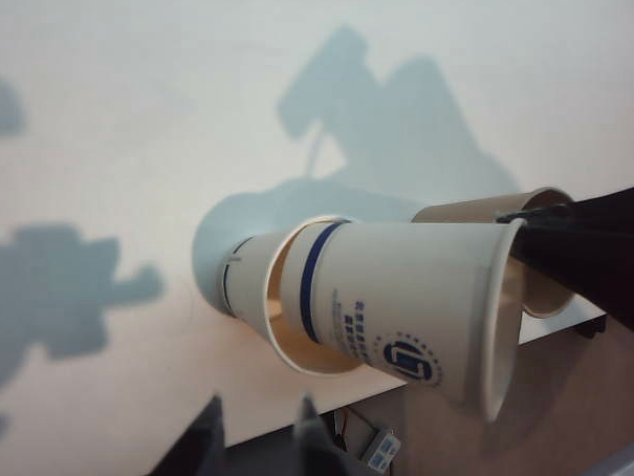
- the standing cup @ (250, 287) camera range: 22.3 cm
- gripper lateral delta to the standing cup @ (250, 287): left by 1.8 cm
- claw tip to the tilted cup @ (403, 314) distance: 7.5 cm
